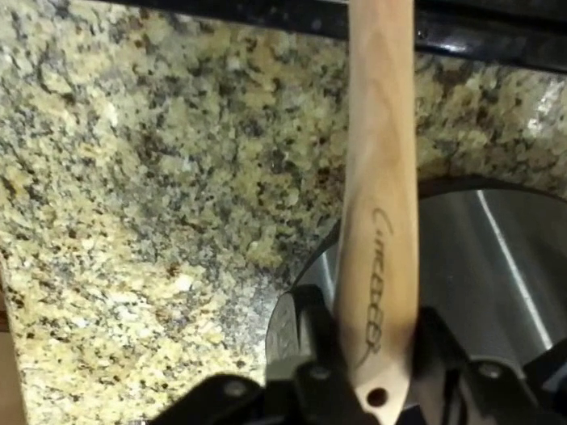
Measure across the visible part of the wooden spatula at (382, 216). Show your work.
Physical size ≈ 2.0 cm
Opposite edges: (342, 216), (417, 216)
Size in the image = 417 - 342 = 75 px
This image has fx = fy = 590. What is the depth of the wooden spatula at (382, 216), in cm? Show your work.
Depth = focal length × physical size / size in the image = 590 × 2.0 / 75 = 15.7 cm
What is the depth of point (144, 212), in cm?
39.8
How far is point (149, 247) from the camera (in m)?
0.419
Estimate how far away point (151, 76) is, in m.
0.335
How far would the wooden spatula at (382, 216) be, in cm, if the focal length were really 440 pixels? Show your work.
Depth = focal length × physical size / size in the image = 440 × 2.0 / 75 = 11.7 cm
